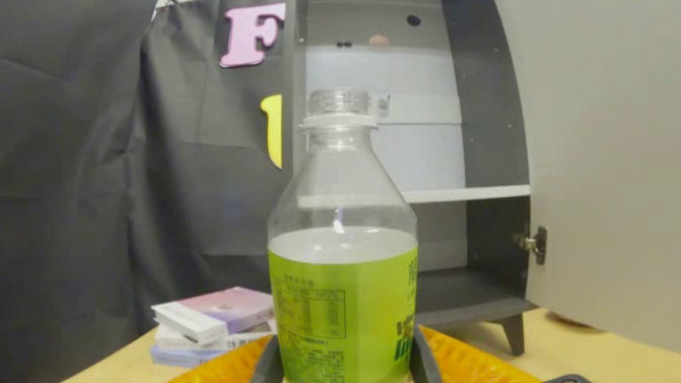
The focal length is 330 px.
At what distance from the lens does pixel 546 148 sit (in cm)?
39.0

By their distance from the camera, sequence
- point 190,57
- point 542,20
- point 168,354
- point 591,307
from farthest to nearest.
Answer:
point 190,57 > point 168,354 > point 542,20 > point 591,307

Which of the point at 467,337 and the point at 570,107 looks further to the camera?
the point at 467,337

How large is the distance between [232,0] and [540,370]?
5.675 ft

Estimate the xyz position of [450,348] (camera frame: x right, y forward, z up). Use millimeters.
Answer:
(45, 114, -75)

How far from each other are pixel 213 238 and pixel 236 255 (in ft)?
0.311

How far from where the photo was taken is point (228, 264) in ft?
3.103

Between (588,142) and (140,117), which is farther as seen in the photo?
(140,117)

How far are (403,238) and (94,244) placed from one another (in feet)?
3.293

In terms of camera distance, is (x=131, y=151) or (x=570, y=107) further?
(x=131, y=151)

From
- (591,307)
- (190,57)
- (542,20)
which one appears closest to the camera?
(591,307)

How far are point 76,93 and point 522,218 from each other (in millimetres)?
1192

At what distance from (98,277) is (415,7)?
1267mm

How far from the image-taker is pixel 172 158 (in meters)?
0.959

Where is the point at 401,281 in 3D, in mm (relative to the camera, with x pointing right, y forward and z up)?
(22, 111, -37)

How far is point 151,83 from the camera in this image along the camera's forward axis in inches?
39.07

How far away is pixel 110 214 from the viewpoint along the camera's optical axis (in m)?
0.840

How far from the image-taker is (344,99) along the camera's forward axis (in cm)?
11.7

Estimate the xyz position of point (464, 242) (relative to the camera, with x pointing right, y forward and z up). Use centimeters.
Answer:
(28.4, 70.3, -13.7)

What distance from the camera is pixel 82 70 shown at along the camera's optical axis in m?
0.722

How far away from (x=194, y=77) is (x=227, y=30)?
0.285m

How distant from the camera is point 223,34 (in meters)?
1.124

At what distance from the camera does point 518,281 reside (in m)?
0.473
